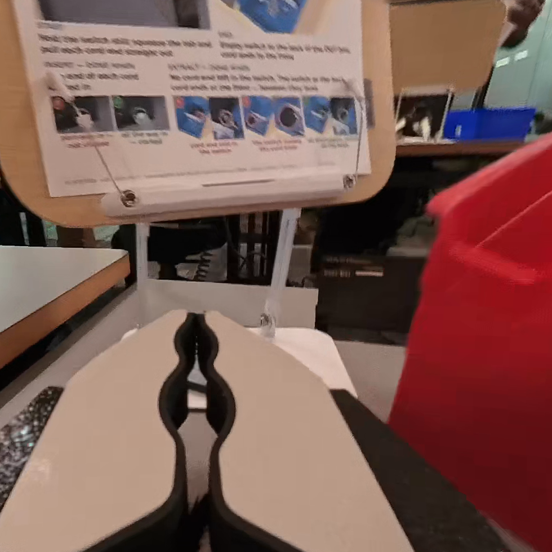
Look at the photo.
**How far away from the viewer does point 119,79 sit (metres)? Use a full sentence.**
Measured from the camera, point 119,79 is 0.329 m away.

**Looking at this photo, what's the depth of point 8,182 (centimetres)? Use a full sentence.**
From where the picture was taken, point 8,182 is about 28.7 cm away.

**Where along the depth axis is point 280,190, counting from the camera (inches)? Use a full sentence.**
Looking through the camera, point 280,190 is about 14.9 in away.

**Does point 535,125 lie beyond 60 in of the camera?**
Yes.

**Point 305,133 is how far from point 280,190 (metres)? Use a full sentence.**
Between point 280,190 and point 305,133, the distance is 0.063 m.

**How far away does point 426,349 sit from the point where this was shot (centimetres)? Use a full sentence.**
Point 426,349 is at a depth of 16.2 cm.

